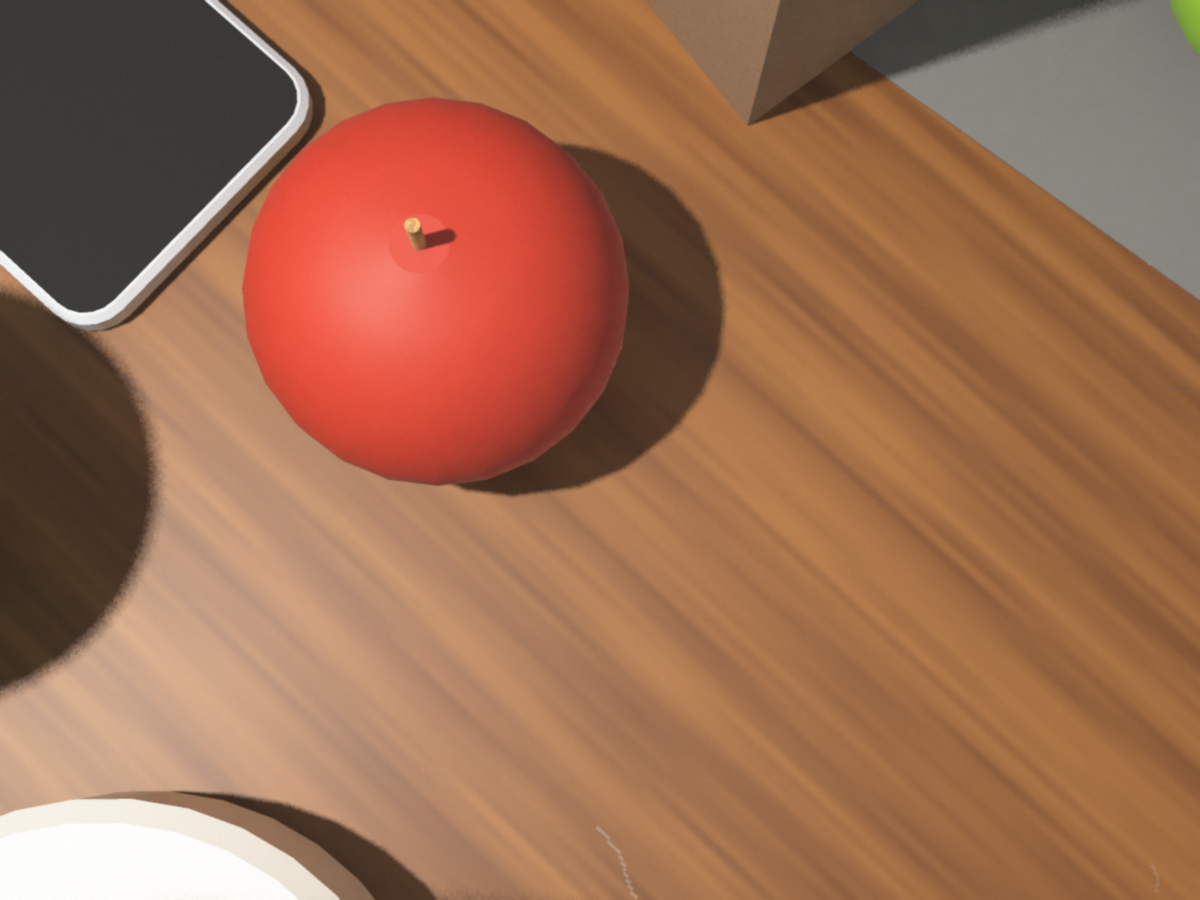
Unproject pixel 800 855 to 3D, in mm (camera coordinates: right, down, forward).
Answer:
(39, 80, 316)

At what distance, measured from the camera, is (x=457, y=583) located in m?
0.325

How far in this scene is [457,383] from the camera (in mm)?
271

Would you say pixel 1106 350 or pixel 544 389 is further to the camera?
pixel 1106 350

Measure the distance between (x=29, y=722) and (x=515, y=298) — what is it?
0.137 meters

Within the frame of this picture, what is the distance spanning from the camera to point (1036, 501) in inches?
12.90

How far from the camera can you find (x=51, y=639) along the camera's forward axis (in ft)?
1.058

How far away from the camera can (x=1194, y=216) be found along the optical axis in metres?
0.337

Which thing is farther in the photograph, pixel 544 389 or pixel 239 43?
pixel 239 43

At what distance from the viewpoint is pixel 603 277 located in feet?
0.929

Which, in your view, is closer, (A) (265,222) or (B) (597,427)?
(A) (265,222)

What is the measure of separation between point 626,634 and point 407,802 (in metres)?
0.054

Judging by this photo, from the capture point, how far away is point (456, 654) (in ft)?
1.058

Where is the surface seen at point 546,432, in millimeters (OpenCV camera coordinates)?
(-10, -3, 288)

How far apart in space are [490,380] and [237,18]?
11.7cm

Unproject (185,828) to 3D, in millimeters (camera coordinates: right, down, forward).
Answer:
(-73, 67, 284)

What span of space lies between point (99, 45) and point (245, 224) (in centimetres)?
4.7

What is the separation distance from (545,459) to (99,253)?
100 mm

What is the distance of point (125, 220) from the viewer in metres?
0.328

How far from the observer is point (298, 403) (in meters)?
0.283

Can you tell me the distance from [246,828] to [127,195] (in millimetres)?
131
